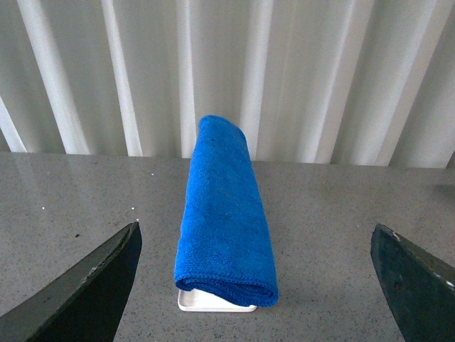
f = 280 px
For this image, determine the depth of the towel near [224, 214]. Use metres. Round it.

Roughly 0.33 m from the viewpoint.

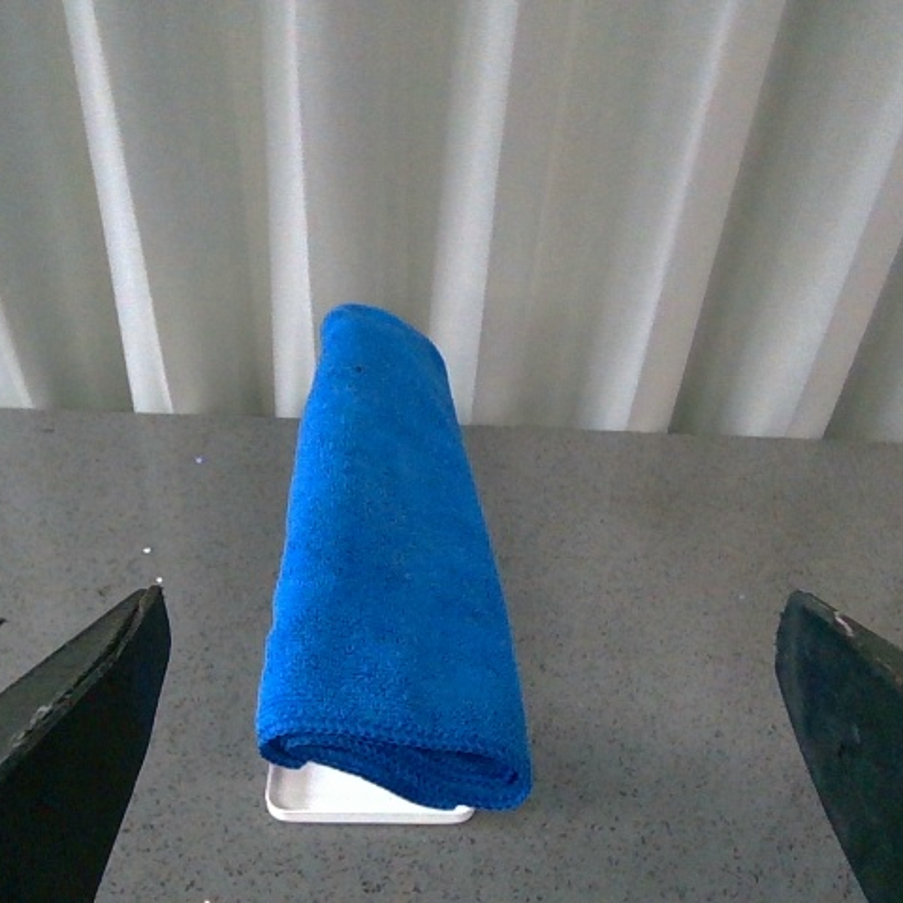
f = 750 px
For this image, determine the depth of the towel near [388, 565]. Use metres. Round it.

Roughly 0.33 m from the viewpoint.

